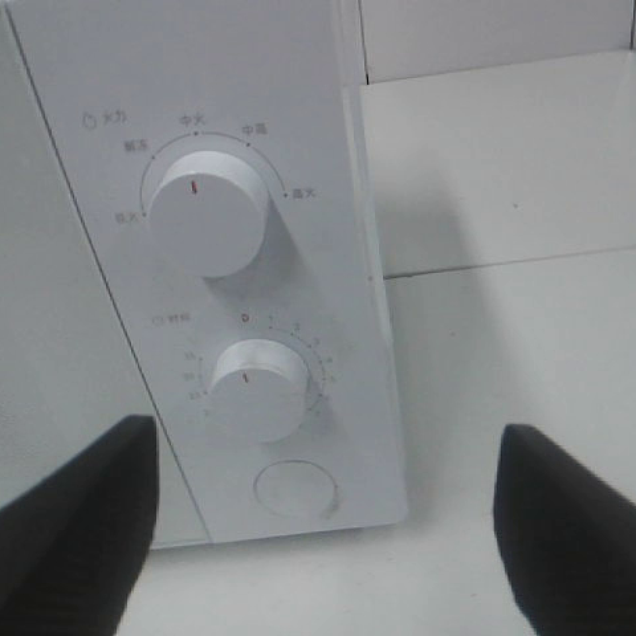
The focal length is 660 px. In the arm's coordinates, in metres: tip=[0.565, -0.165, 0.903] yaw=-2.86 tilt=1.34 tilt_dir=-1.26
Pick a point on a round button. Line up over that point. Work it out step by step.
Round button: at (210, 202)
Where the gripper would land: below the picture
Error right in the picture ≈ -0.036 m
Error up in the picture ≈ 0.104 m
Picture right, in the arm's axes = (cos(yaw), sin(yaw)) = (cos(-2.86), sin(-2.86)) = (-0.961, -0.278)
Picture up, in the arm's axes = (-sin(yaw), cos(yaw)) = (0.278, -0.961)
Move = error right · picture right + error up · picture up = -0.036 · (-0.961, -0.278) + 0.104 · (0.278, -0.961) = (0.064, -0.090) m
New position = tip + move = (0.565, -0.165) + (0.064, -0.090) = (0.629, -0.255) m
Length of the move = √(0.064² + (-0.090)²) = 0.110 m
Lined up already (within 0.02 m)? 0.110 ≥ 0.02, so no
